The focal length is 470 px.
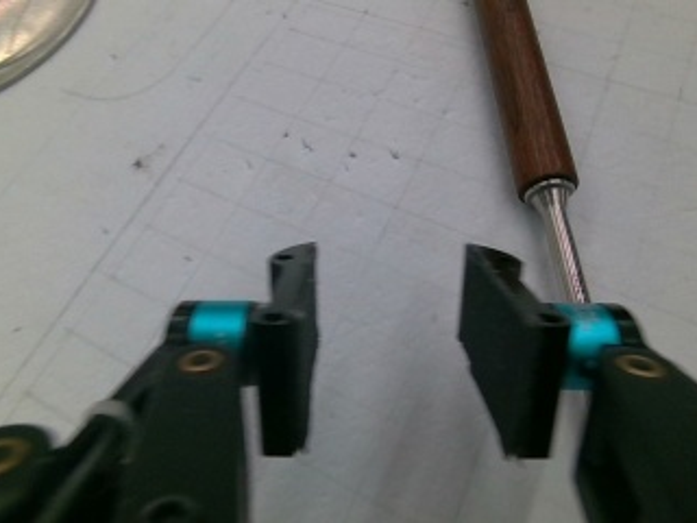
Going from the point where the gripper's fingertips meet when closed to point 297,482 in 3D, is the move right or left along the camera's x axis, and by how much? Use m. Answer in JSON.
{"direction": "left", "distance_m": 0.022}

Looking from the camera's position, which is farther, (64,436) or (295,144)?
(295,144)

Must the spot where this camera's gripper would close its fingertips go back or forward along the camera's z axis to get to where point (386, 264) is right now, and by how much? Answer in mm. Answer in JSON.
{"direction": "forward", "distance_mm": 30}

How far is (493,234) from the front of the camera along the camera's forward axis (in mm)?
145

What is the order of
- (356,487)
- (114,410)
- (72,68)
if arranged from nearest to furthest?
(114,410) → (356,487) → (72,68)

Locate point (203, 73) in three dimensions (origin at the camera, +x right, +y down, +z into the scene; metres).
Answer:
(-0.056, -0.073, 0.182)

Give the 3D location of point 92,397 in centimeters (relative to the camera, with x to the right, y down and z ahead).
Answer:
(-7.2, 3.8, 13.2)

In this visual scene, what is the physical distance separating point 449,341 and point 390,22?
129mm

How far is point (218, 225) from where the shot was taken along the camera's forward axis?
0.153m

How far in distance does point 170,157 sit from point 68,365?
0.247ft

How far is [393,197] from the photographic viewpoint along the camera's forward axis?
0.501 ft

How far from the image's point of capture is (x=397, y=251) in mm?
145

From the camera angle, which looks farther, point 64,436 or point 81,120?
point 81,120

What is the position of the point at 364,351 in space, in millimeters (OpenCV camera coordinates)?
(5, 25, 132)

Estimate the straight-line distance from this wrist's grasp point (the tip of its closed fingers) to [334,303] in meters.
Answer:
0.029

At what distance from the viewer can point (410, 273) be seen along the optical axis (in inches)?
5.56

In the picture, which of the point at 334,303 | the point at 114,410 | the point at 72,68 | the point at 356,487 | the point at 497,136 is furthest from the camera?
the point at 72,68

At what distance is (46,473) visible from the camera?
0.050m

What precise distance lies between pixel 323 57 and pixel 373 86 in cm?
2.5

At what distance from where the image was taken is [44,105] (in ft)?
0.593

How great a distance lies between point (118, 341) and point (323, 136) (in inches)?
3.67

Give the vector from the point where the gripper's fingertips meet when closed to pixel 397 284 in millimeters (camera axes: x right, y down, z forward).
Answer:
(6, -1, 27)

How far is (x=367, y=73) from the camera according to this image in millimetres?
177

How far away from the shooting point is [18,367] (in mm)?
137

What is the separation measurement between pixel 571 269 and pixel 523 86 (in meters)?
0.061

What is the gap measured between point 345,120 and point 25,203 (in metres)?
0.115

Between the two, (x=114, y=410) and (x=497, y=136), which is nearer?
(x=114, y=410)
